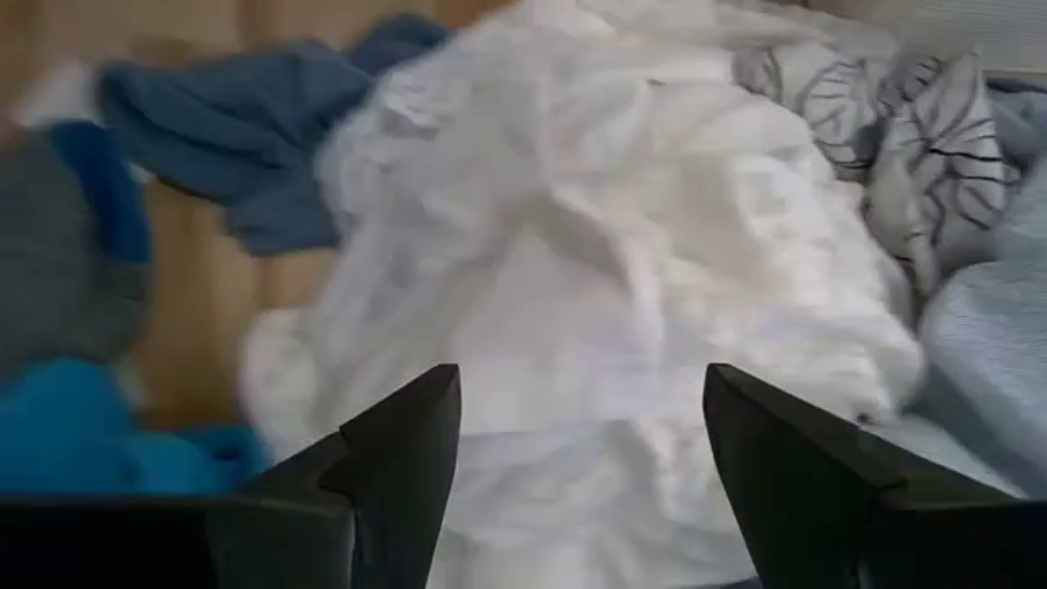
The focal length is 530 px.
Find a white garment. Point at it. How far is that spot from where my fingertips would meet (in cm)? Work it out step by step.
Where the fingertips would meet: at (578, 387), depth ≈ 10.9 cm
White garment: at (612, 239), depth ≈ 15.6 cm
Forward = object depth − fingertip depth = 15.6 − 10.9 = 4.7 cm
Right of the fingertips ≈ 1.5 cm
Down from the fingertips ≈ -3.5 cm
Distance = √(forward² + right² + down²) = √(4.7² + 1.5² + (-3.5)²) = 6.0 cm
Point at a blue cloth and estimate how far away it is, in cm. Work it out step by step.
Pixel: (223, 123)
Edges: (270, 51), (302, 248)
Size in pixels = √((302 − 270)² + (248 − 51)²) = 200 px
True size ≈ 8.1 cm
Depth = focal length × true size ÷ size in pixels = 530 × 8.1 ÷ 200 = 21.5 cm
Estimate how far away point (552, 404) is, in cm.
15.1
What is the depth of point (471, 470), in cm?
16.3
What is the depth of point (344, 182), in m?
0.224
